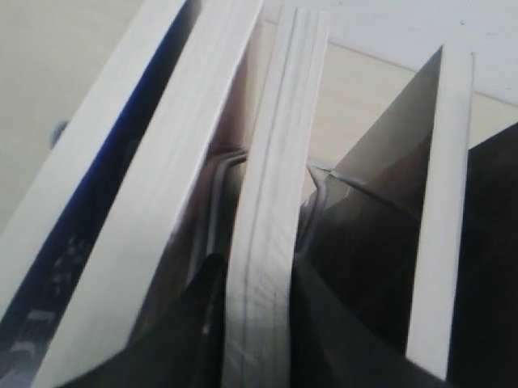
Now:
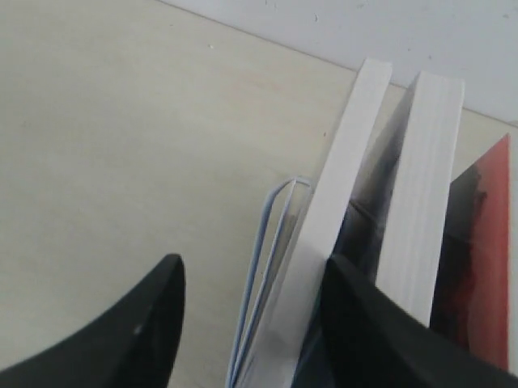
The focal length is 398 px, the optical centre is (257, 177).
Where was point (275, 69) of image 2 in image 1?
hidden
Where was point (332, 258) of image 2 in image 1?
on the gripper
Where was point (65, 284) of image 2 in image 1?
out of view
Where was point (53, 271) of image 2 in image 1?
out of view
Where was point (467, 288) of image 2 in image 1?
moved
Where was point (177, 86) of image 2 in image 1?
[78, 38]
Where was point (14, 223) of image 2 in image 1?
out of view
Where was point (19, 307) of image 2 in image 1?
out of view
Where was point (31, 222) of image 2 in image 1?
out of view
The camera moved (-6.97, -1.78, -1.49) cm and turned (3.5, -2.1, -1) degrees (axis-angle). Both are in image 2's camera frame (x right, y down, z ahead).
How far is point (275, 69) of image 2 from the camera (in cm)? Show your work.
Match in image 1: hidden, so can't triangulate
Depth ~ 41.2 cm
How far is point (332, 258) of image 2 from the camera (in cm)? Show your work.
Match in image 1: it moves with the camera, so can't triangulate
Depth ~ 11.5 cm
